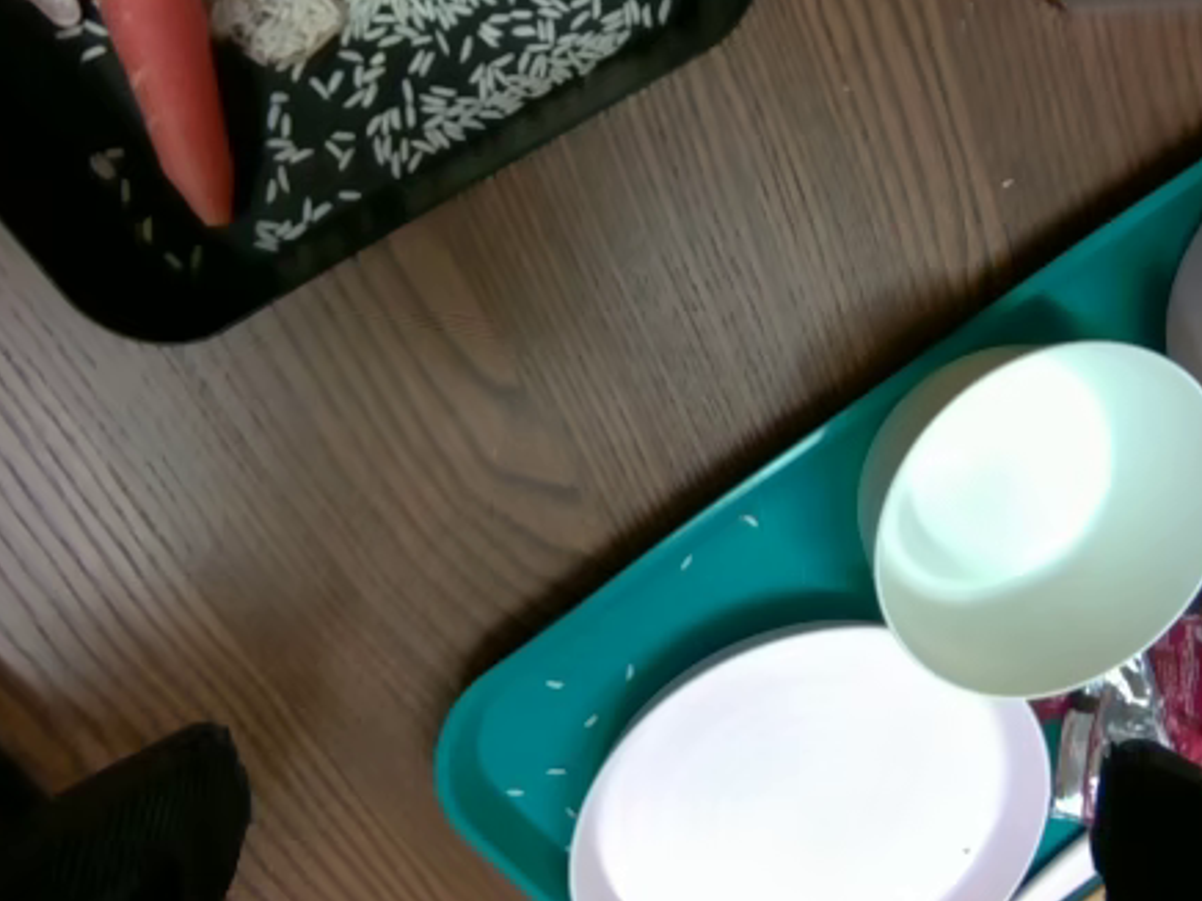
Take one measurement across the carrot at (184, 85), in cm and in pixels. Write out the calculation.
Real span ≈ 1.9 cm
Edge pixels: (135, 96), (216, 79)
Span in pixels = √((216 − 135)² + (96 − 79)²) = 83 px
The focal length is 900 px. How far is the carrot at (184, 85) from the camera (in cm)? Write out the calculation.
Depth = focal length × real span / span in pixels = 900 × 1.9 / 83 = 20.6 cm
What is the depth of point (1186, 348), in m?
0.289
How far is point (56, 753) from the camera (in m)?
0.287
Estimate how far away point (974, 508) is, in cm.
31.3
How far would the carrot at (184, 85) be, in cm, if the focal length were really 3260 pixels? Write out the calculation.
Depth = focal length × real span / span in pixels = 3260 × 1.9 / 83 = 74.6 cm
